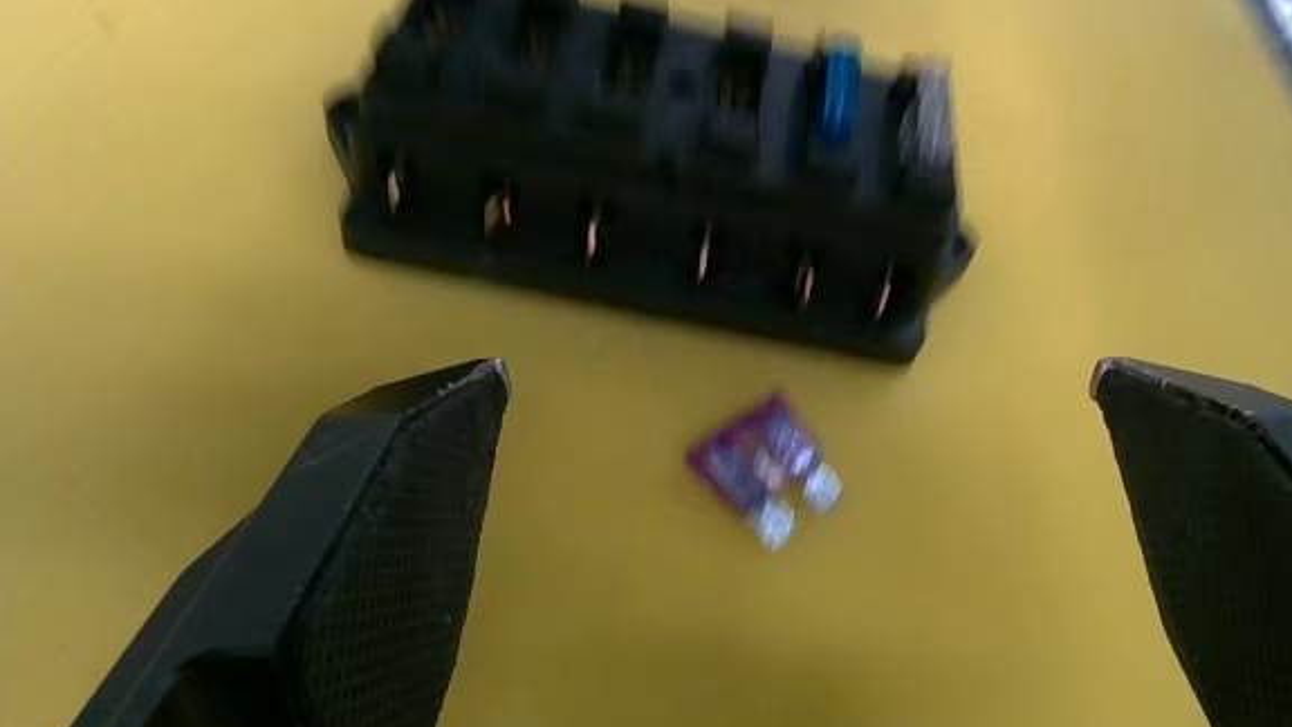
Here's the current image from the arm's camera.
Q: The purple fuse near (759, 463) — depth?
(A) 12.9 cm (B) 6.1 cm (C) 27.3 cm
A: A
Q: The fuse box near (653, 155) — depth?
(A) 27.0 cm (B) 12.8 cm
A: B
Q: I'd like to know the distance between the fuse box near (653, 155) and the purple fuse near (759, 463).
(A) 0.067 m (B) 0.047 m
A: B
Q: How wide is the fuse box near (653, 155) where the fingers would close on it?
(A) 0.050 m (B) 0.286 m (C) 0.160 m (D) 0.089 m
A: A
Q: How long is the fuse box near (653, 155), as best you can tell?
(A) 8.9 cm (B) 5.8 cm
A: A
